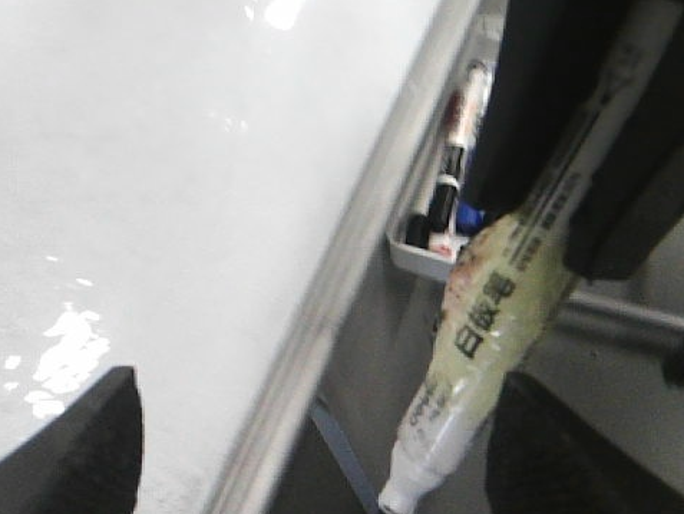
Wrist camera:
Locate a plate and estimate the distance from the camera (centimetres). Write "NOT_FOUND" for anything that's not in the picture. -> NOT_FOUND
For my depth test, please say which of the surface at (611, 173) and the marker at (489, 319) is the farther object. Write "NOT_FOUND" for anything that's not in the picture. -> The marker at (489, 319).
depth from camera for the surface at (621, 210) -> About 11.6 centimeters.
Work out how far the surface at (210, 86) is from the camera's viewpoint. -> About 24.1 centimeters.
